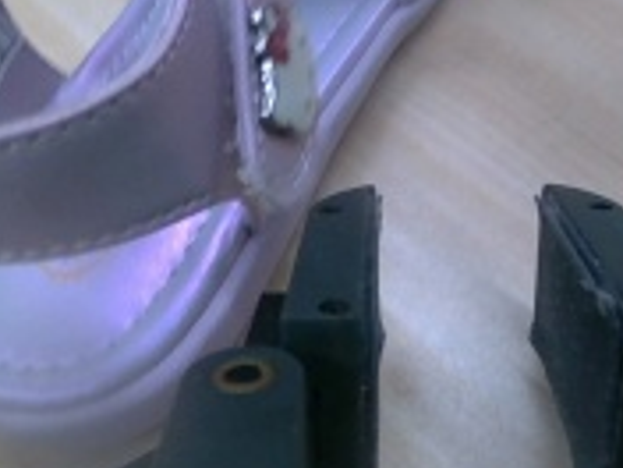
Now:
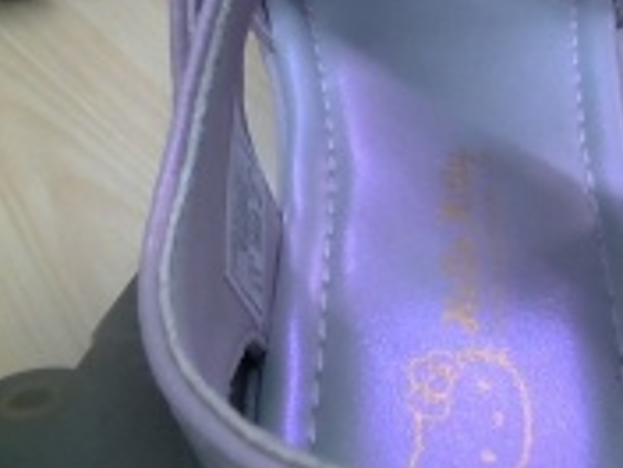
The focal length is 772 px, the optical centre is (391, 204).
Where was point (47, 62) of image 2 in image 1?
out of view
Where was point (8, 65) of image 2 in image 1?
out of view
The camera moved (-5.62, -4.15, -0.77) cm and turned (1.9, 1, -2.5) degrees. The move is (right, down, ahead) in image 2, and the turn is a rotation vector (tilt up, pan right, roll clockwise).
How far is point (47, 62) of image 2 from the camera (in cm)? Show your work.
Match in image 1: out of view, so can't triangulate
Estimated depth ≈ 22.3 cm
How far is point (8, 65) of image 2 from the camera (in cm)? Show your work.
Match in image 1: out of view, so can't triangulate
Estimated depth ≈ 22.3 cm
